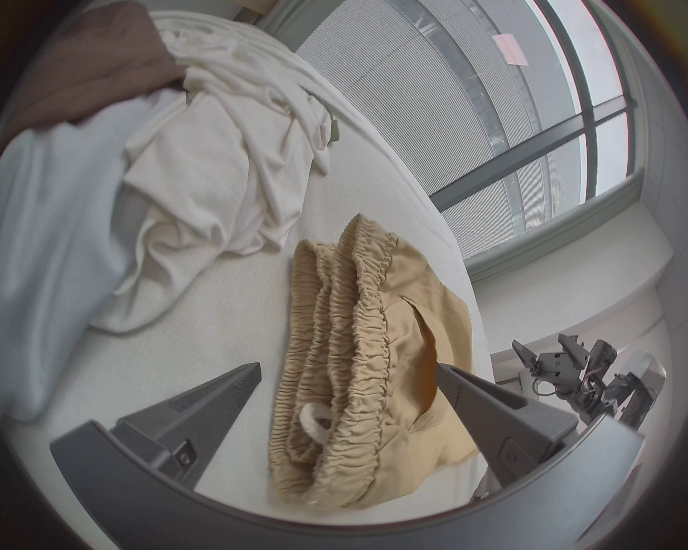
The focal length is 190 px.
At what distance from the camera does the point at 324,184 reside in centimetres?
19.2

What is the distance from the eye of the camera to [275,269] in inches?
4.57

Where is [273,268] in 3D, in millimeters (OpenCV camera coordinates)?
(-45, -5, 116)

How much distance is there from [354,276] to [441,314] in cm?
17.2

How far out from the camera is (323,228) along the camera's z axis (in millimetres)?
164

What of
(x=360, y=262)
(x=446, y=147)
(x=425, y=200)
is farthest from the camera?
(x=446, y=147)

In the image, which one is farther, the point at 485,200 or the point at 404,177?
the point at 485,200

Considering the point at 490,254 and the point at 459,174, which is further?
the point at 490,254

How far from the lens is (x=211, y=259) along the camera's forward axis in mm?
77

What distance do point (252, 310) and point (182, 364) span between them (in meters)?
0.045

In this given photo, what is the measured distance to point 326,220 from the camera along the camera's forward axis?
172 millimetres

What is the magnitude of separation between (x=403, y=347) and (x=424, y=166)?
4.508ft

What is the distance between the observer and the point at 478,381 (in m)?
0.061

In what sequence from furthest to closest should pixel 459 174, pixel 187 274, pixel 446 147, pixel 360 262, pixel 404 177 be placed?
pixel 459 174
pixel 446 147
pixel 404 177
pixel 360 262
pixel 187 274

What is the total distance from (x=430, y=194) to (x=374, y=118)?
2.327ft

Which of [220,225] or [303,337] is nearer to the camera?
[220,225]

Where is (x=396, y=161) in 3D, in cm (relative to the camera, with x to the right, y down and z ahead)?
(22.7, -49.5, 71.1)

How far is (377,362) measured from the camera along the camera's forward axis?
3.18 inches

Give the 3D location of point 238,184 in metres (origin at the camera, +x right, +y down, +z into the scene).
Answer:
(-0.050, -0.044, 0.077)

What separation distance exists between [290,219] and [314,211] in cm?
4.4

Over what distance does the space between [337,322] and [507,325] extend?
6.836 feet

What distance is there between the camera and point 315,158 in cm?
16.6

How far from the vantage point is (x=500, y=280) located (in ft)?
5.083
